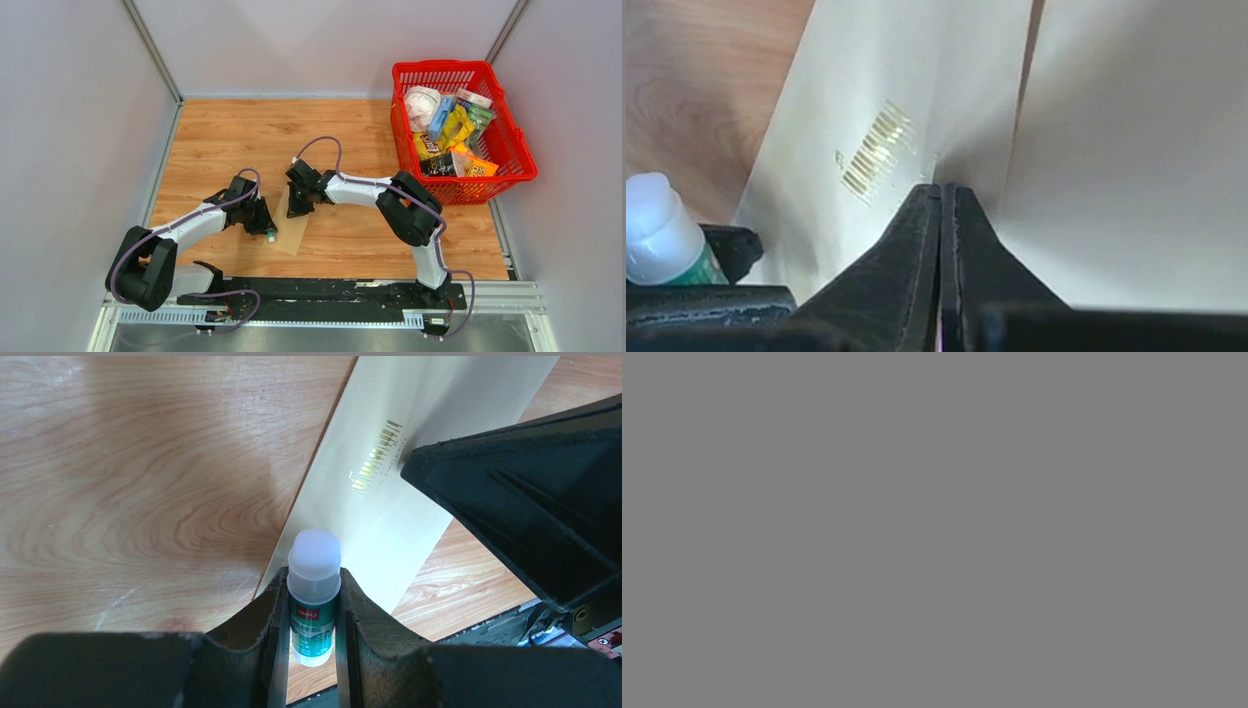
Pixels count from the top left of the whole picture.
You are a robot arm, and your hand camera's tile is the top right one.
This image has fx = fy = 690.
<question>What's the camera depth reading for the glue stick at pixel x=652, y=228?</question>
<answer>~0.153 meters</answer>
<question>The spot at pixel x=1183, y=186 is how far from the camera?</question>
<answer>~0.125 meters</answer>
<question>From the camera's point of view, is the spot at pixel x=936, y=170 more than 0.37 meters away? Reply YES or NO.</question>
<answer>NO</answer>
<question>quick q: the spot at pixel x=660, y=257 under 0.3 meters from the cam? Reply YES or NO.</question>
<answer>YES</answer>
<question>Between the spot at pixel x=1233, y=306 and the spot at pixel x=1147, y=341, which is at greater depth?</question>
<answer>the spot at pixel x=1233, y=306</answer>
<question>What's the spatial distance between the spot at pixel x=929, y=78 and the glue stick at pixel x=652, y=228?</question>
<answer>~0.070 meters</answer>
